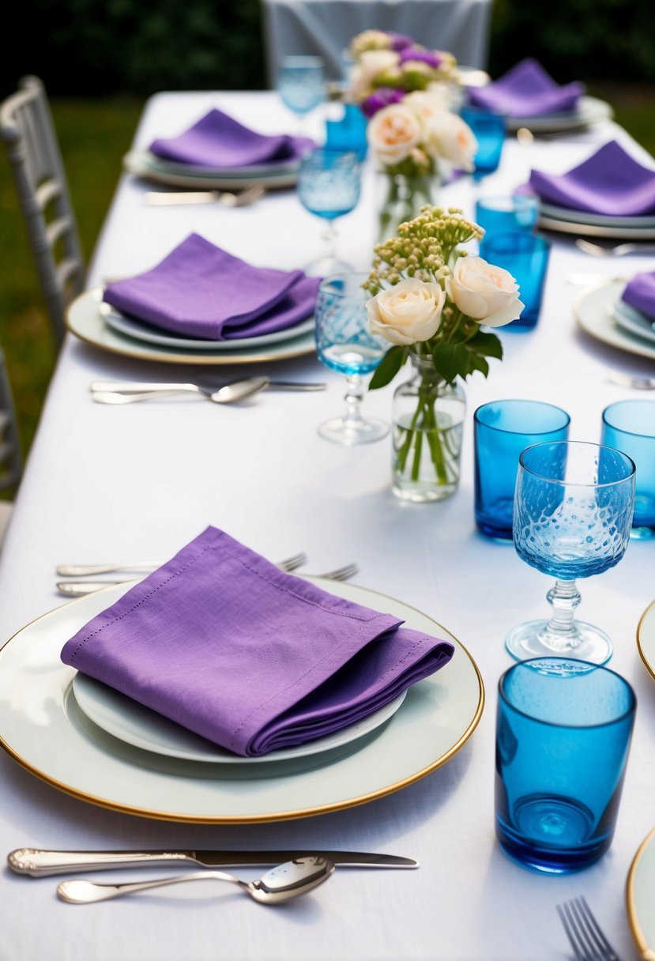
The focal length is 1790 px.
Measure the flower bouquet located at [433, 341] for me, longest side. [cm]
Probably 21.4 centimeters.
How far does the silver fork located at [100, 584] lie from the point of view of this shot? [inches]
Roughly 49.4 inches from the viewpoint.
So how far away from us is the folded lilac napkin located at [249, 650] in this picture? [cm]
It's roughly 113.5 centimeters from the lens.
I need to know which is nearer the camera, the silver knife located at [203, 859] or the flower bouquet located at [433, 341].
The silver knife is closer.
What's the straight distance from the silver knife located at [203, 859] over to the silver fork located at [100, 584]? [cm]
Looks like 30.4 centimeters.
